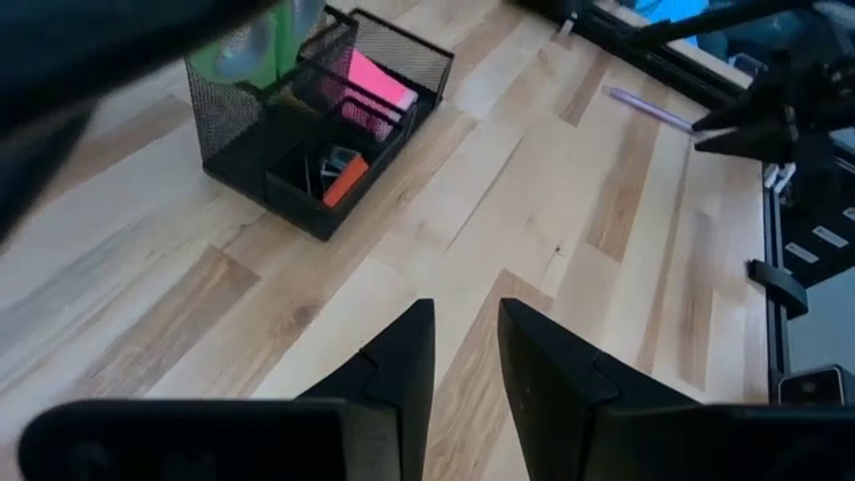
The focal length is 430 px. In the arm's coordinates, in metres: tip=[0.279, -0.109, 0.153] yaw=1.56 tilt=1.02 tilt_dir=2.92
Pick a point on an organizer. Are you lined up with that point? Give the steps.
Organizer: at (269, 127)
Spot straight below the gripper: (351, 449)
Error right in the picture ≈ -0.082 m
Error up in the picture ≈ 0.170 m
Picture right, in the arm's axes = (cos(yaw), sin(yaw)) = (cos(1.56), sin(1.56)) = (0.011, 1.000)
Picture up, in the arm's axes = (-sin(yaw), cos(yaw)) = (-1.000, 0.011)
Move = error right × picture right + error up × picture up = -0.082 × (0.011, 1.000) + 0.170 × (-1.000, 0.011) = (-0.171, -0.080) m
New position = tip + move = (0.279, -0.109) + (-0.171, -0.080) = (0.108, -0.189) m
Length of the move = √((-0.171)² + (-0.080)²) = 0.189 m
Lined up (within 0.02 m)? 0.189 ≥ 0.02, so no
